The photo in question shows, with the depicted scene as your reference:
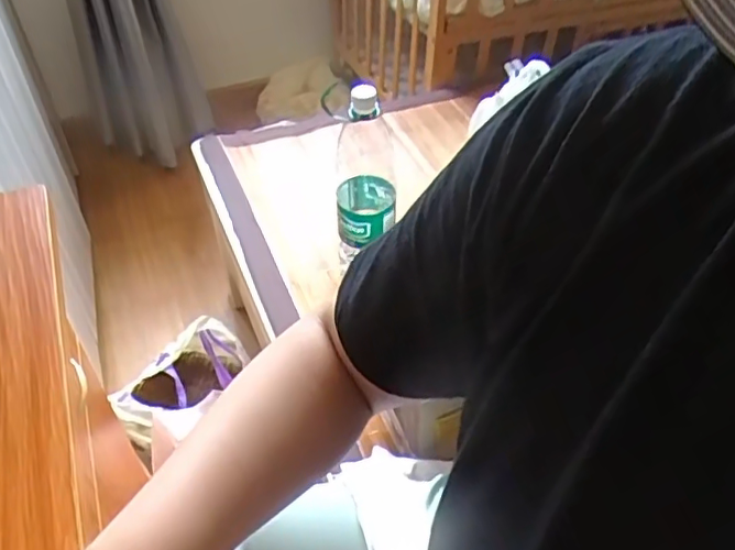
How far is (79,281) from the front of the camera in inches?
52.16

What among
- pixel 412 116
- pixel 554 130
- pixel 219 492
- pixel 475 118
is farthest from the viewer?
pixel 412 116

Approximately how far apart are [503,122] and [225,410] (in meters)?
0.246

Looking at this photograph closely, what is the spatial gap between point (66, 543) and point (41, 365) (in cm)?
13.9

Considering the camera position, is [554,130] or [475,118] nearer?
[554,130]

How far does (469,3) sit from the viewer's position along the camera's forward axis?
4.340 feet

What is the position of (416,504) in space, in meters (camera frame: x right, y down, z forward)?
(0.047, 0.221, 0.622)

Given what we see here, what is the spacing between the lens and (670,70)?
249 mm

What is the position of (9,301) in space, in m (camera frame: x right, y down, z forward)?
(-0.297, 0.022, 0.535)

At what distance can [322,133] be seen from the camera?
1351 mm

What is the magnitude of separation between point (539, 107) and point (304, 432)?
0.883ft

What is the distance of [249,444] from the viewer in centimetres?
40.1

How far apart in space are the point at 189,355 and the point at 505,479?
103.3 centimetres

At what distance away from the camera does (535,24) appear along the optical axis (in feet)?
4.525

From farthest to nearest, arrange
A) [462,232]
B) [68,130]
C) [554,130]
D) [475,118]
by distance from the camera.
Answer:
[68,130] > [475,118] > [462,232] > [554,130]

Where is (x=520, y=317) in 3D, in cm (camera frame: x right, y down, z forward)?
(6.6, 1.8, 27.8)

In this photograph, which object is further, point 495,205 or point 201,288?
point 201,288

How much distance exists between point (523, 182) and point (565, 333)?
0.069m

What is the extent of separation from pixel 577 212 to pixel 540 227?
0.055 ft

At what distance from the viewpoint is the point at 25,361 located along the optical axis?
1.572ft

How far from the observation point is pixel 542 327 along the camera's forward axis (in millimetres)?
268

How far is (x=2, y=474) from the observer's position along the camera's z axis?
0.424 meters

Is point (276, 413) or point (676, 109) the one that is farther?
point (276, 413)
